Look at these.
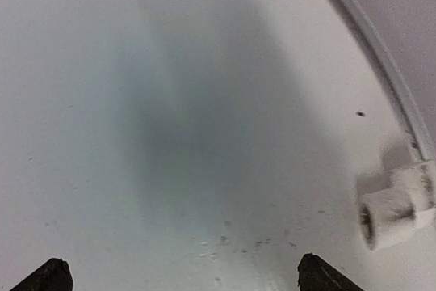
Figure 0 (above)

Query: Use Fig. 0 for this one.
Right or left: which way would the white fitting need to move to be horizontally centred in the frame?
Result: left
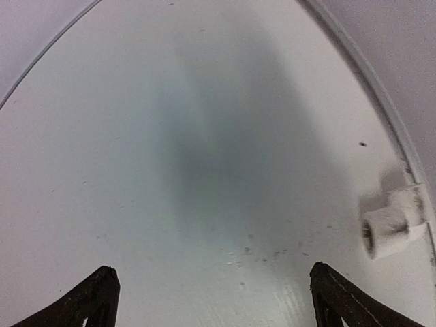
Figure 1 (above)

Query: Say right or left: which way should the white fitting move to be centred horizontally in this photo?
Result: left
